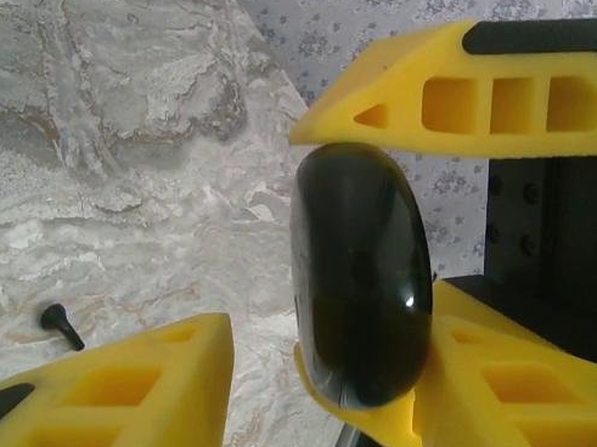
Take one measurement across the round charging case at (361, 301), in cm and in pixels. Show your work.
True size ~ 4.2 cm
Endpoints: (356, 144), (366, 409)
Size in pixels = sqrt((366 - 356)**2 + (409 - 144)**2) = 265 px
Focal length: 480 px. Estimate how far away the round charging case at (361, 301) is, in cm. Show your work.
Depth = focal length * true size / size in pixels = 480 * 4.2 / 265 = 7.6 cm
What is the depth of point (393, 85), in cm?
8.5
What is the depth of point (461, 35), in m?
0.083
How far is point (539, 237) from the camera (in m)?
0.112
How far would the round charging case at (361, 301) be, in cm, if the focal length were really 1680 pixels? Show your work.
Depth = focal length * true size / size in pixels = 1680 * 4.2 / 265 = 26.6 cm
